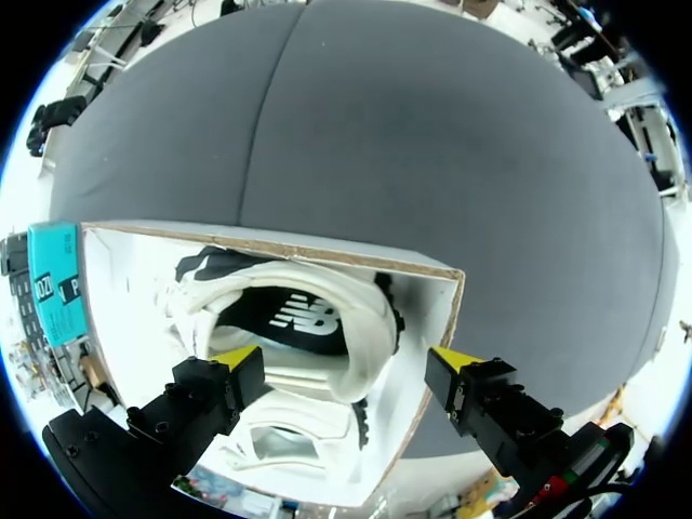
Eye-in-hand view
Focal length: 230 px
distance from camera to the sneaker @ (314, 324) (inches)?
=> 6.9 inches
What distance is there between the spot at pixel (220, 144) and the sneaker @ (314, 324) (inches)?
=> 8.4 inches
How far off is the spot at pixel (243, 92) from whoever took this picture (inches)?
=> 7.3 inches
